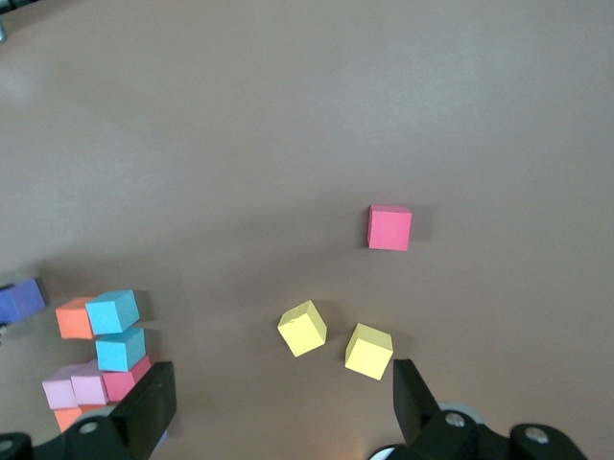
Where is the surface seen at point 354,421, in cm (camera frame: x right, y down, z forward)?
(8.9, 37.1, 72.1)

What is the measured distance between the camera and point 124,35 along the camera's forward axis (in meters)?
0.61

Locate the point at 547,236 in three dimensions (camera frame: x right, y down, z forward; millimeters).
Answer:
(388, 8, 600)

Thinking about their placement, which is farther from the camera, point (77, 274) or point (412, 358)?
point (77, 274)

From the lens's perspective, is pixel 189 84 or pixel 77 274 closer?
pixel 189 84

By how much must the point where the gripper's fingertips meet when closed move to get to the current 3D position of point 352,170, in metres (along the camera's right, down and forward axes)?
(0.083, -0.161, 0.450)

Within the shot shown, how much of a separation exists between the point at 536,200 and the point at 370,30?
376mm

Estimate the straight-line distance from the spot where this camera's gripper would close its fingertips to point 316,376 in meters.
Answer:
0.59

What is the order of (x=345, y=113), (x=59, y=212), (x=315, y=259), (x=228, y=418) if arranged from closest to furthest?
(x=345, y=113), (x=315, y=259), (x=59, y=212), (x=228, y=418)

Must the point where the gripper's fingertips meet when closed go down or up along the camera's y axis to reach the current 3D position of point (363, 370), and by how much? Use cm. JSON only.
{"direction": "down", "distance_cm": 17.7}

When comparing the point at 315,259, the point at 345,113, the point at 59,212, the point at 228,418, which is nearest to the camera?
the point at 345,113

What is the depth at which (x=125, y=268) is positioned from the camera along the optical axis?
2.326ft

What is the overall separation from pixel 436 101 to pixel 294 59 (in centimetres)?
23.4

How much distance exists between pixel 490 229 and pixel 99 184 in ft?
2.27

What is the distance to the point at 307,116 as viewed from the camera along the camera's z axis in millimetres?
605

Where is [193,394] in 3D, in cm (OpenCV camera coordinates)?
(-23.6, 33.3, 75.4)

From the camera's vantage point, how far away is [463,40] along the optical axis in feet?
1.81

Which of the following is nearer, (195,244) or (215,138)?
(215,138)

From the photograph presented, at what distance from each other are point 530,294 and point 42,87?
3.024 ft

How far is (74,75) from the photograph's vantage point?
2.100 ft

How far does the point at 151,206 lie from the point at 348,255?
36.8 centimetres

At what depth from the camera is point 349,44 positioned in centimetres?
57.4

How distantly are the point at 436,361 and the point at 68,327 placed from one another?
2.227 feet

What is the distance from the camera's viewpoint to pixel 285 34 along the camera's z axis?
22.92 inches

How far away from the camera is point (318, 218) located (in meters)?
0.64

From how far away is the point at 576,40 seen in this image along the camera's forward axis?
53.5 centimetres

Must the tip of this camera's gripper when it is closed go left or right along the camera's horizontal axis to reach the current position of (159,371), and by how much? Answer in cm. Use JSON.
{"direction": "left", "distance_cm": 4.9}
